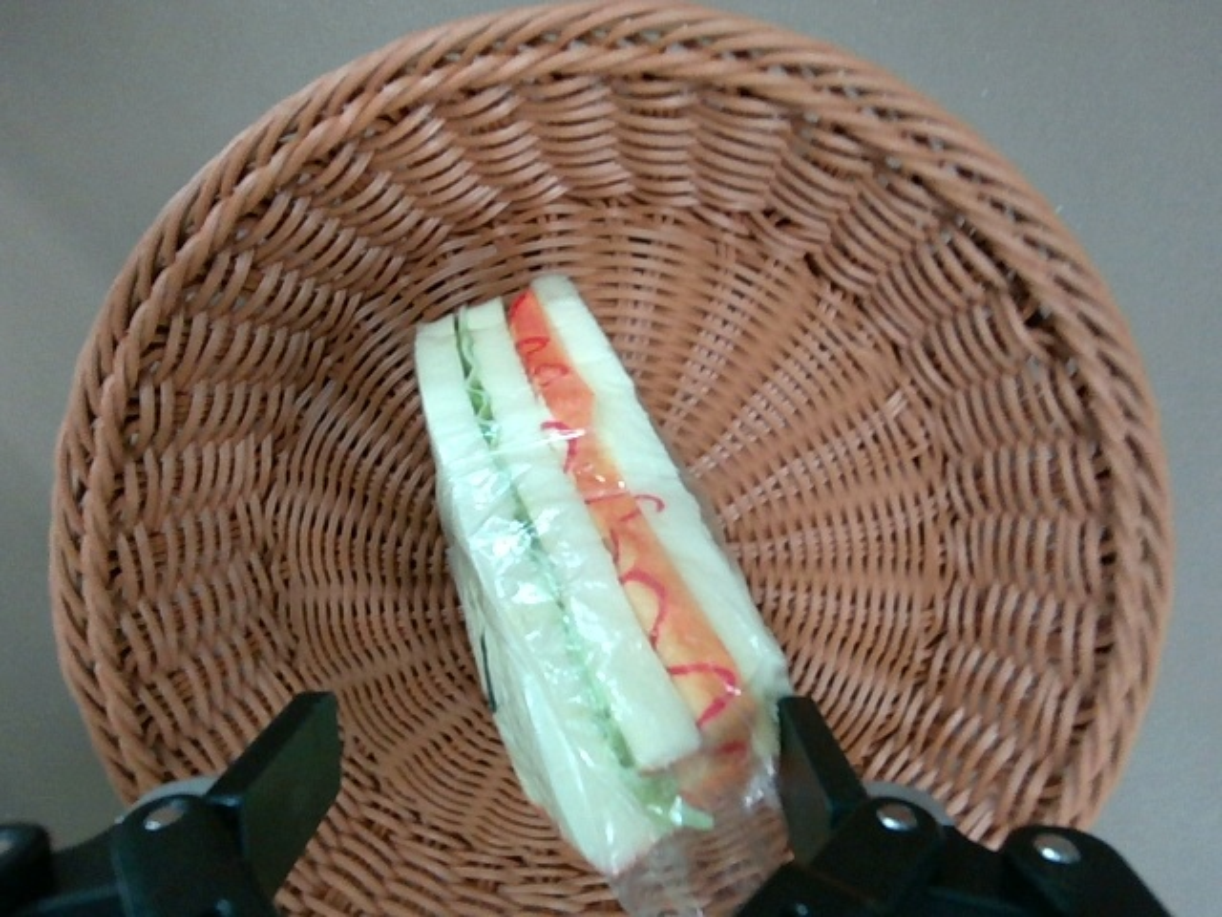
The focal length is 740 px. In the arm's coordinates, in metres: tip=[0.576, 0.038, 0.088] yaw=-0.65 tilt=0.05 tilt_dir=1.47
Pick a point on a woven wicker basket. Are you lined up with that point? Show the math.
Woven wicker basket: at (230, 381)
Where the gripper would land: (561, 705)
Gap right in the image ~ -0.099 m
Gap up in the image ~ 0.072 m
Image right, in the arm's axes = (cos(yaw), sin(yaw)) = (cos(-0.65), sin(-0.65)) = (0.796, -0.605)
Image up, in the arm's axes = (-sin(yaw), cos(yaw)) = (0.605, 0.796)
Move = gap right * image right + gap up * image up = -0.099 * (0.796, -0.605) + 0.072 * (0.605, 0.796) = (-0.035, 0.117) m
Goal = tip + move = (0.576, 0.038) + (-0.035, 0.117) = (0.541, 0.155) m
Length of the move = sqrt((-0.035)**2 + 0.117**2) = 0.122 m
Lined up (within 0.02 m)? 0.122 >= 0.02, so no
